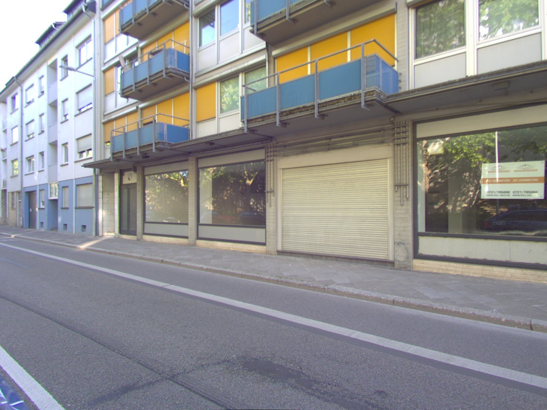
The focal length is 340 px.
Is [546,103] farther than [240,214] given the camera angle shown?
No

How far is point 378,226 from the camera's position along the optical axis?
854cm

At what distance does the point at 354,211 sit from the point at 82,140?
709 inches

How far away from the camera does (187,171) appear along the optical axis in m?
13.5

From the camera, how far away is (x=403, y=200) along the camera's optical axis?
26.0 feet

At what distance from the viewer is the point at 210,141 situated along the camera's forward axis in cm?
1099

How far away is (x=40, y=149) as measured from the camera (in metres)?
24.9

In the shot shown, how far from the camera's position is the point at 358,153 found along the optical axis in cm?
884

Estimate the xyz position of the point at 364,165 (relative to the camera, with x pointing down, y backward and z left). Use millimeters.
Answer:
(-984, -8762, -2314)

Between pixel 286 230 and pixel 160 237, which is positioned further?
pixel 160 237

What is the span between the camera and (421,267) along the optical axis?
7.86m

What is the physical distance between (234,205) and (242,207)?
0.73m

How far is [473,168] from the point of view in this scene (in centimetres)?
1342

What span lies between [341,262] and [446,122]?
4062 mm

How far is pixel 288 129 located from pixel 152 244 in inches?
327

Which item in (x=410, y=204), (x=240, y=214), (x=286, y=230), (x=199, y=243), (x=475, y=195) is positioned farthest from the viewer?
(x=240, y=214)

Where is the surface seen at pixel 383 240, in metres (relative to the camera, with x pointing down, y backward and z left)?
(0.85, -8.44, -2.66)

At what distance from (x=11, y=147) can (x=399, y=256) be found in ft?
117

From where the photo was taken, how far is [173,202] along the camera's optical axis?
663 inches

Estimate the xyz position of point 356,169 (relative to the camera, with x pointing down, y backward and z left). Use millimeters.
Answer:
(-881, -8916, -2134)

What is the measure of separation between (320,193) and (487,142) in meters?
4.11

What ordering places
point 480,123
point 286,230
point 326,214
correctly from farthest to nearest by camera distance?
point 286,230, point 326,214, point 480,123

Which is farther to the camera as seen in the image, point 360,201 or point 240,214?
point 240,214
